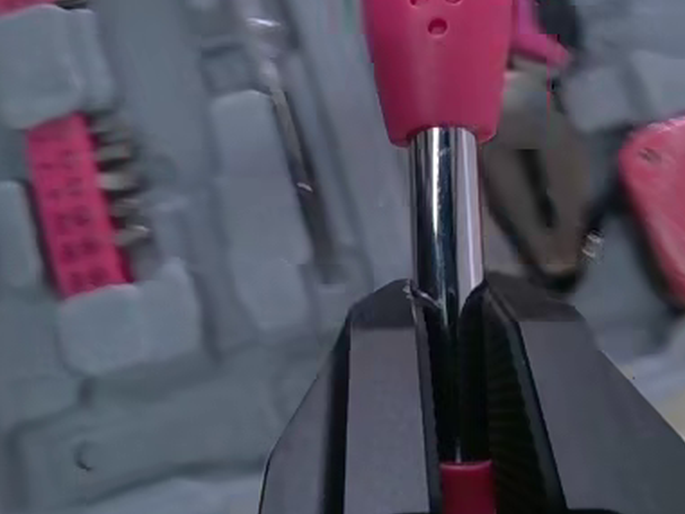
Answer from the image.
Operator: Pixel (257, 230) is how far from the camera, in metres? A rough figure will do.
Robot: Depth: 0.18 metres.
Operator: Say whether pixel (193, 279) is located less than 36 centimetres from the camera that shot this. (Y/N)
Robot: Y
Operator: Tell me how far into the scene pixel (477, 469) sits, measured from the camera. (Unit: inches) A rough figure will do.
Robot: Close to 3 inches.
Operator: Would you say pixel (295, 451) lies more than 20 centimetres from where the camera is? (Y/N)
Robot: N
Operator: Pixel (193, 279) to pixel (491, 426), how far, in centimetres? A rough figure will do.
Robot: It comes to 11 centimetres.
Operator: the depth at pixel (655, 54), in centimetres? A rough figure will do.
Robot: 18 centimetres or so.
